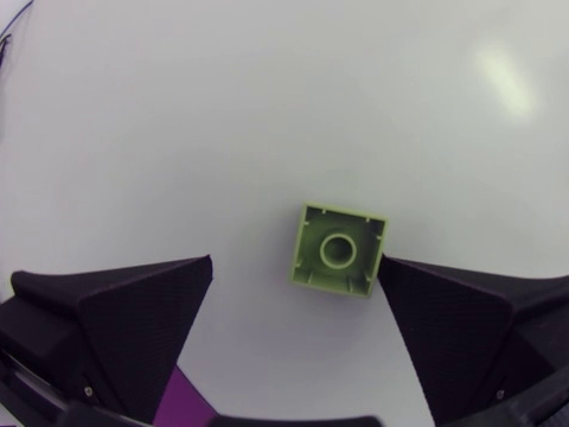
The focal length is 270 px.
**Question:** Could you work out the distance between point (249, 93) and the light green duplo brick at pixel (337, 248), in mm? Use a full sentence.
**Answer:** Measured in 3D, the distance from point (249, 93) to the light green duplo brick at pixel (337, 248) is 83 mm.

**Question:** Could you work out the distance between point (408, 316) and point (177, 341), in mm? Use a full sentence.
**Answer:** Measured in 3D, the distance from point (408, 316) to point (177, 341) is 79 mm.

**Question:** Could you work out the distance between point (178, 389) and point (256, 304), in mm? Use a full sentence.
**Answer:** Measured in 3D, the distance from point (178, 389) to point (256, 304) is 93 mm.

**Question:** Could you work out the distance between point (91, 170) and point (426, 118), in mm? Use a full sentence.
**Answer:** Measured in 3D, the distance from point (91, 170) to point (426, 118) is 197 mm.

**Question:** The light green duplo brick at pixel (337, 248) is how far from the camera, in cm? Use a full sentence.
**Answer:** The light green duplo brick at pixel (337, 248) appears at a camera distance of 11 cm.

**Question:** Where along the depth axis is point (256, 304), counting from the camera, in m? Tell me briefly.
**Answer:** Along the camera's viewing axis, point (256, 304) is 0.13 m out.

